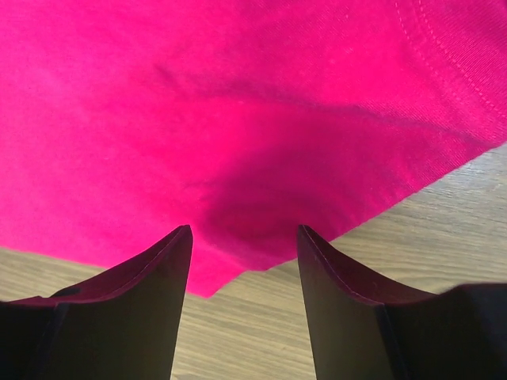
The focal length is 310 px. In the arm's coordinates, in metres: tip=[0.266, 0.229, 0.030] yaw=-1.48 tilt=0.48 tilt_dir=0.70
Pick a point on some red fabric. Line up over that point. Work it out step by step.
Red fabric: pixel (243, 120)
Spot straight below the gripper: (252, 216)
Gap right in the image ~ -0.002 m
Gap up in the image ~ 0.050 m
Image right, in the arm's axes = (cos(yaw), sin(yaw)) = (cos(-1.48), sin(-1.48)) = (0.091, -0.996)
Image up, in the arm's axes = (-sin(yaw), cos(yaw)) = (0.996, 0.091)
Move = gap right * image right + gap up * image up = -0.002 * (0.091, -0.996) + 0.050 * (0.996, 0.091) = (0.050, 0.007) m
New position = tip + move = (0.266, 0.229) + (0.050, 0.007) = (0.316, 0.236) m
Length of the move = sqrt(0.050**2 + 0.007**2) = 0.050 m
Lined up before the move (within 0.02 m)? 0.050 >= 0.02, so no
